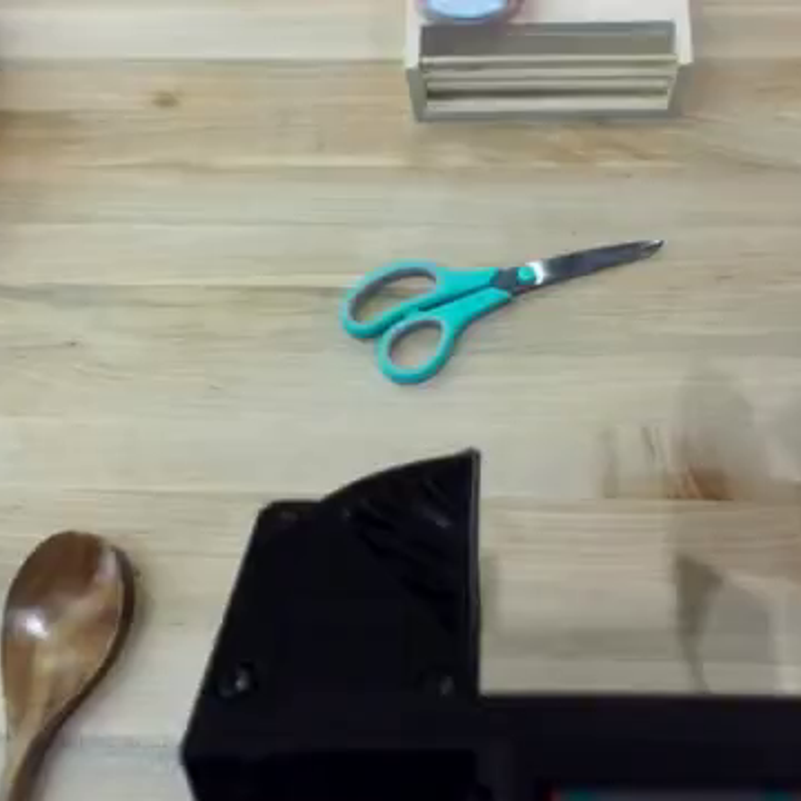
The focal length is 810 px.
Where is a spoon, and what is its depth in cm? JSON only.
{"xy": [72, 588], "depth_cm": 45.2}
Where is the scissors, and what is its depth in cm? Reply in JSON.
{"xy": [468, 292], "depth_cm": 51.4}
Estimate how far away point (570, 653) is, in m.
0.452
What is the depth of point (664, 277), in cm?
52.3
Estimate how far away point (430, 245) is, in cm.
53.6
